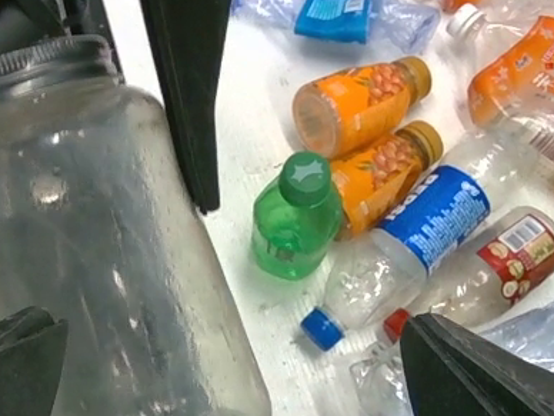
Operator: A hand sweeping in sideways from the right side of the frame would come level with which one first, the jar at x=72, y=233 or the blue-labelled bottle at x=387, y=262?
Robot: the blue-labelled bottle
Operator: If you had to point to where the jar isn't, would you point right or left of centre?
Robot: right
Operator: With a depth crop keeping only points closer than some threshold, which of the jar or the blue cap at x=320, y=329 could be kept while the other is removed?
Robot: the jar
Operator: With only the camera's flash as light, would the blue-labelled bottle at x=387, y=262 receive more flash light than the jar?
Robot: no
